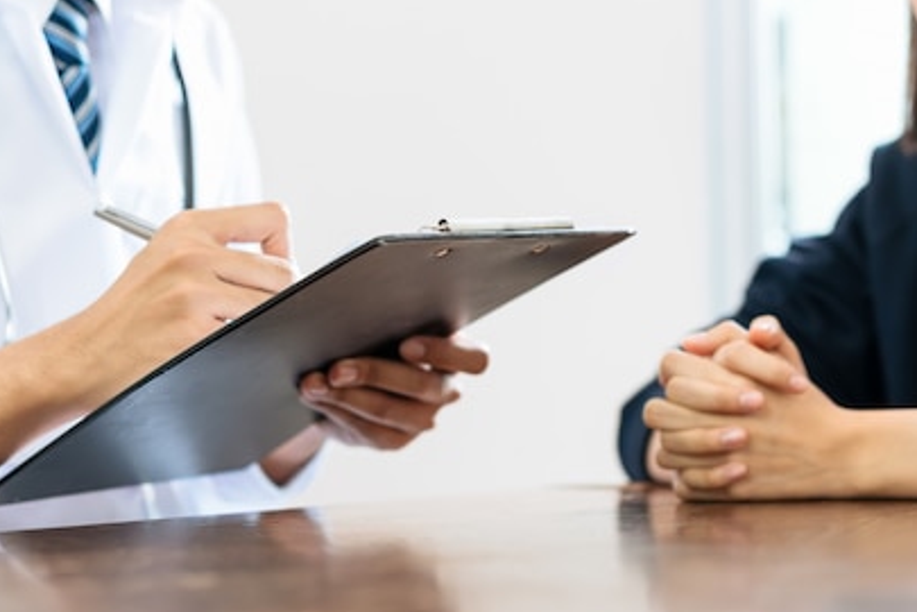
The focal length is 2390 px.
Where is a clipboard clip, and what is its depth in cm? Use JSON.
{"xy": [501, 225], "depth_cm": 113.2}
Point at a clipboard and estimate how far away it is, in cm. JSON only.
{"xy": [295, 343], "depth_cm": 119.8}
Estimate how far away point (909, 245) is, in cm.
151.1
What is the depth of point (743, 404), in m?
1.288
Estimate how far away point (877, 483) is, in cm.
121.9
